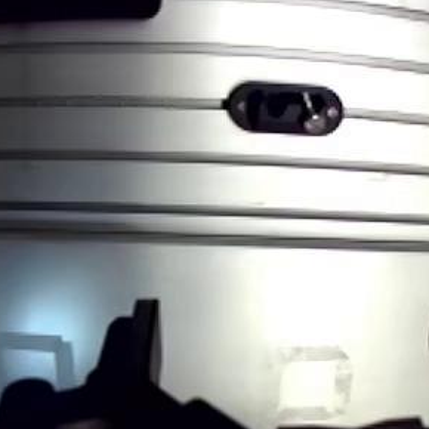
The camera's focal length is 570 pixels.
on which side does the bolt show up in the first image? right
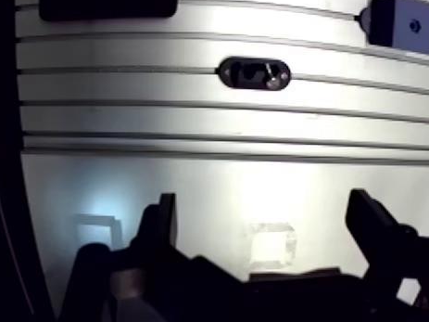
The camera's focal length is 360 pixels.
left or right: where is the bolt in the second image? right
